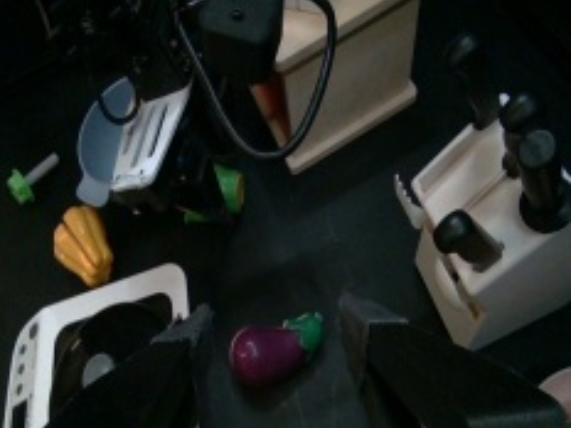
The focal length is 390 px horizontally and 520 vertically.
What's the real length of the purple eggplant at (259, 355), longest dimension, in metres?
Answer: 0.073 metres
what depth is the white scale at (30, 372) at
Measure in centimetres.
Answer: 33.7 centimetres
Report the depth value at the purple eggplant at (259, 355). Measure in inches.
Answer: 12.0 inches
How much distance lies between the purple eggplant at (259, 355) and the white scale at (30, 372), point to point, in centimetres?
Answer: 20.5 centimetres
